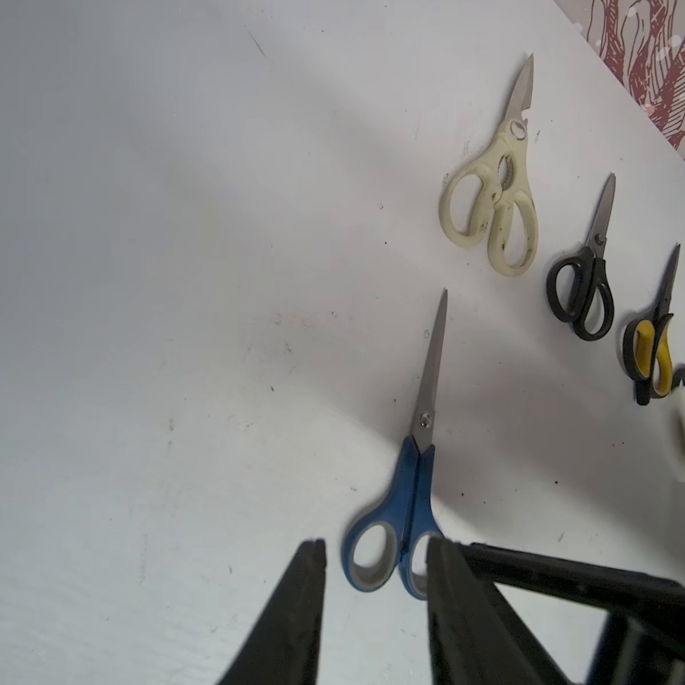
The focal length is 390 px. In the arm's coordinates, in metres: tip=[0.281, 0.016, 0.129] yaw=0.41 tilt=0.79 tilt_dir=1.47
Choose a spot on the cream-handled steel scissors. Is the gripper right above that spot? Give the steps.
Cream-handled steel scissors: pixel (505, 196)
Where the gripper would land: (276, 484)
Offset right in the picture ~ 0.161 m
Offset up in the picture ~ 0.187 m
Picture right, in the arm's axes = (cos(yaw), sin(yaw)) = (cos(0.41), sin(0.41)) = (0.917, 0.399)
Picture up, in the arm's axes = (-sin(yaw), cos(yaw)) = (-0.399, 0.917)
Move = offset right * picture right + offset up * picture up = 0.161 * (0.917, 0.399) + 0.187 * (-0.399, 0.917) = (0.073, 0.236) m
New position = tip + move = (0.281, 0.016) + (0.073, 0.236) = (0.354, 0.252) m
Length of the move = sqrt(0.073**2 + 0.236**2) = 0.247 m
Lined up (within 0.02 m)? 0.247 >= 0.02, so no
